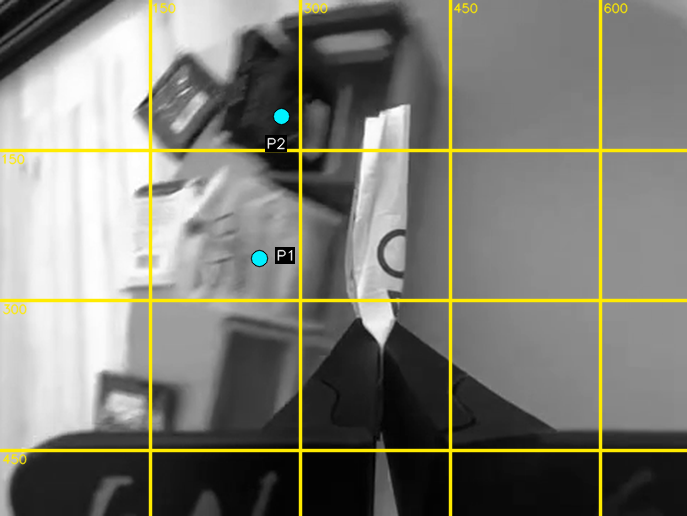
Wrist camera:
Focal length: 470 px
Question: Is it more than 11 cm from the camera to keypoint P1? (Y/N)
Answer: Y

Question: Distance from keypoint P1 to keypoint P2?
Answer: Roughly 7.5 cm

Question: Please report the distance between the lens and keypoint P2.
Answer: Roughly 23.6 cm

